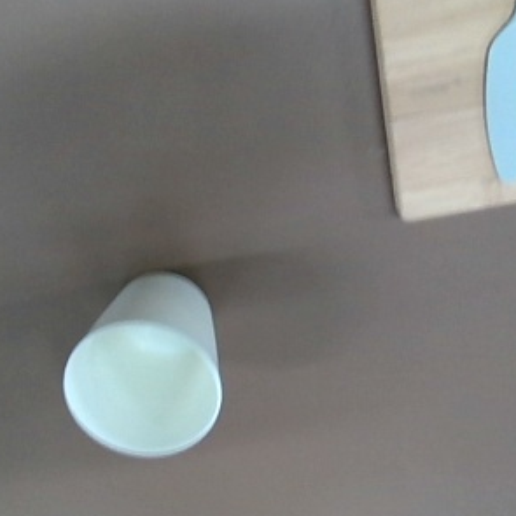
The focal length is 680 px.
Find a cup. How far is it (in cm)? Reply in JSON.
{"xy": [142, 383], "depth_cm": 38.5}
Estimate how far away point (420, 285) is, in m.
0.40
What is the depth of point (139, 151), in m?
0.36
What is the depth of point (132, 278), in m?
0.39
